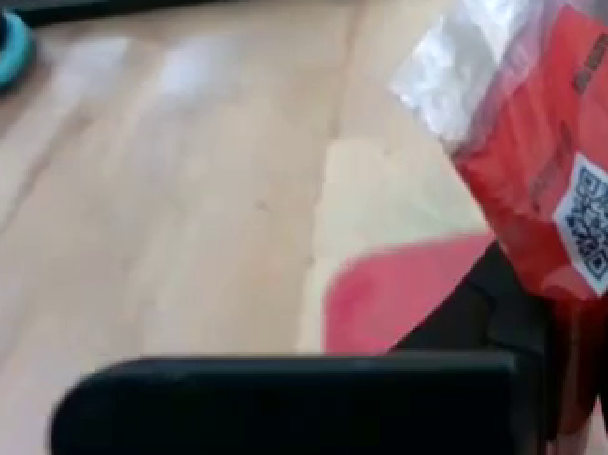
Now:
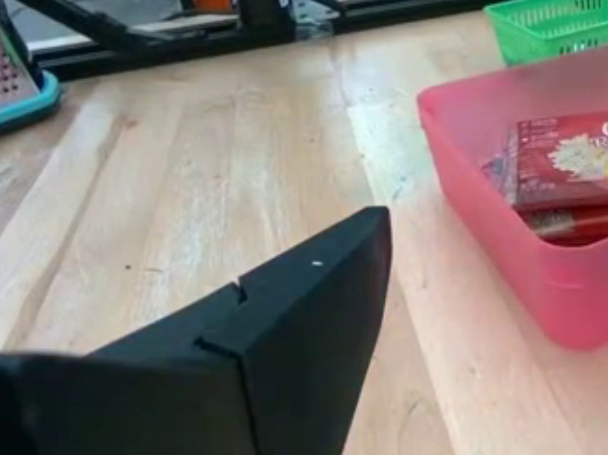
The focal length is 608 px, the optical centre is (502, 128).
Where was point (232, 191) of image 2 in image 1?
[128, 303]
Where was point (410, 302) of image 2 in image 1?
out of view
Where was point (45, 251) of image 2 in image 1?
out of view
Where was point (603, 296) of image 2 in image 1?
out of view
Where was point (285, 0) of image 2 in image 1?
out of view
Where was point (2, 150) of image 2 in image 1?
out of view
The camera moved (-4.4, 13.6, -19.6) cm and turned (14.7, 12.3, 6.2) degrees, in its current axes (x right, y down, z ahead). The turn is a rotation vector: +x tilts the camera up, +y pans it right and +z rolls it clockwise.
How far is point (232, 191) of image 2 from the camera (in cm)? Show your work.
Match in image 1: (128, 303)
Lens distortion: small
Corrected for the turn = (128, 303) rotated by (-14.7, -12.3, -6.2) degrees = (-121, 613)
Parallax in y = 613 - 191 = 422 px
Pixels from centre = 613 - 128 = 485 px
Depth = (focal length × move down - pixels from centre × move ahead) / parallax = (608 × 13.6 - 485 × (-19.6)) / 422 = (8268.8 - (-9506)) / 422 = 17774.8 / 422 = 42.1 cm
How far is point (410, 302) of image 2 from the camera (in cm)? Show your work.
Match in image 1: out of view, so can't triangulate
Depth ≈ 31.2 cm
